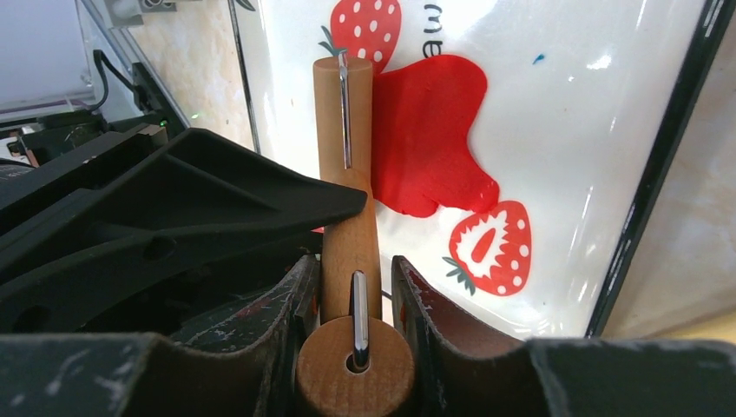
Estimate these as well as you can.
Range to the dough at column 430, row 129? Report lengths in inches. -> 7.6
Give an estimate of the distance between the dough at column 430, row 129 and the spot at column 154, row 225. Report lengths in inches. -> 5.2
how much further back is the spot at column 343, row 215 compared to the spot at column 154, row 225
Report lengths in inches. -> 1.2
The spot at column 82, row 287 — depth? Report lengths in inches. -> 4.0
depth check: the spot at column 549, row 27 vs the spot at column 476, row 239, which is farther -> spot at column 476, row 239
